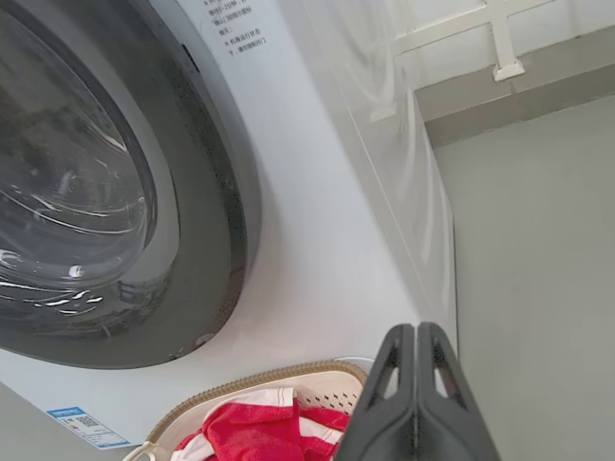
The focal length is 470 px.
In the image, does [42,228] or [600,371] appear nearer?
[600,371]

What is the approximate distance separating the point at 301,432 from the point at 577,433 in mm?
308

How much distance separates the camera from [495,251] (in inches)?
29.44

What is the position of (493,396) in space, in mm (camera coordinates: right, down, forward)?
(229, 207, 533)

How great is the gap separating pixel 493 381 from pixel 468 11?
0.894m

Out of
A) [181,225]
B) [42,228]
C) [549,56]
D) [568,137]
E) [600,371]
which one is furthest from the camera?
[549,56]

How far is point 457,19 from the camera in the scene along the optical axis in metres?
1.060

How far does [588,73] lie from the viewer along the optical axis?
0.991 metres

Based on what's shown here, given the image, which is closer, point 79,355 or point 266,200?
point 266,200

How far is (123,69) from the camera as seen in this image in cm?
34.0

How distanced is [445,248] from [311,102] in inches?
16.13

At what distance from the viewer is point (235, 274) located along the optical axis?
0.426m

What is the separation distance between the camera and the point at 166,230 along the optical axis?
432 mm

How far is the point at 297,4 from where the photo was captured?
35.9cm

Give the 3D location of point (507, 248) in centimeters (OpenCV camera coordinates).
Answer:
(33.8, 3.0, 74.2)

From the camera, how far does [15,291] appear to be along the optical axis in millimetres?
541

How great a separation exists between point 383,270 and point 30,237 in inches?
15.67

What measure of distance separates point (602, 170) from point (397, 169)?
1.736 ft

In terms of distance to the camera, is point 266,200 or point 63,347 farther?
point 63,347

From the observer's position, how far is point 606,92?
996 millimetres

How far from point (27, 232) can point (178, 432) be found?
284 mm

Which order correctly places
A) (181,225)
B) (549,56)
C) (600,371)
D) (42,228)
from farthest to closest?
(549,56)
(42,228)
(600,371)
(181,225)

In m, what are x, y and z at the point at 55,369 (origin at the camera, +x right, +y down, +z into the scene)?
(-0.321, 0.182, 0.656)
